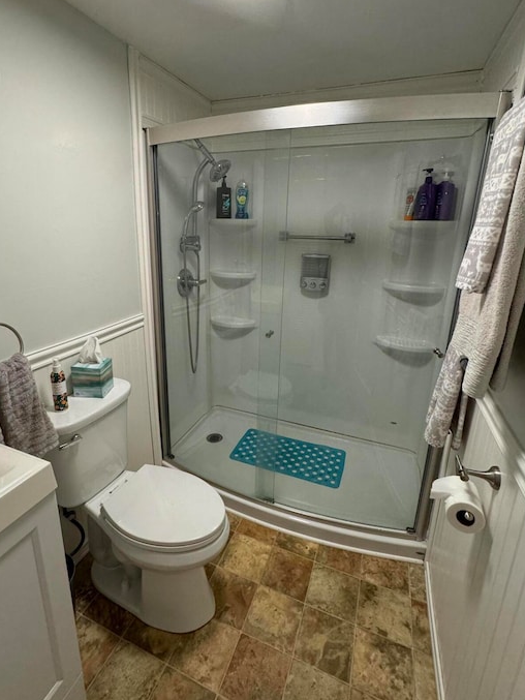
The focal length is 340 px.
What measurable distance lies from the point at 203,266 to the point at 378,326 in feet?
3.91

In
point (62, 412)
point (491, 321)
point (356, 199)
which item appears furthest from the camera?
point (356, 199)

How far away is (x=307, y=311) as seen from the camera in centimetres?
235

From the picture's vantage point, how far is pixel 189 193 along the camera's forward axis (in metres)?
1.94

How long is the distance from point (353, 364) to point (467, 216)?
1134mm

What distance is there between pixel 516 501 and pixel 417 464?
1222 millimetres

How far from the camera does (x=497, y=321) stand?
2.68 ft

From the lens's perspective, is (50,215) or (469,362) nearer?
(469,362)

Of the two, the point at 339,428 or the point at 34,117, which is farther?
the point at 339,428

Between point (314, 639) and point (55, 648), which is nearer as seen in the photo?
point (55, 648)

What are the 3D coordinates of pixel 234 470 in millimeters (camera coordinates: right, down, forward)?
(-176, 685, 2083)

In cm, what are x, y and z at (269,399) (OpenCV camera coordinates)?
(3, 30, 226)

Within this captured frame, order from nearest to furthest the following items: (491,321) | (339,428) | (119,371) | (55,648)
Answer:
(491,321) < (55,648) < (119,371) < (339,428)

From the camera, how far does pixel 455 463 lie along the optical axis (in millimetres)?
1398

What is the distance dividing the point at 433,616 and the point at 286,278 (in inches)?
68.7

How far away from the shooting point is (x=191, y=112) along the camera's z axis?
6.13 ft

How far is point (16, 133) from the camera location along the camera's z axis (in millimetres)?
999

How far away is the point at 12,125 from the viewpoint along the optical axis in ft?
3.23

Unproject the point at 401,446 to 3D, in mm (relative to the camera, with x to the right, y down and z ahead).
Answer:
(851, 575, 2292)

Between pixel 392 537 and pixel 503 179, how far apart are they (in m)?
1.58

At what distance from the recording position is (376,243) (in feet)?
6.86

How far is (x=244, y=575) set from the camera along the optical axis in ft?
5.30

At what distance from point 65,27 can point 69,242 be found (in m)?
0.76
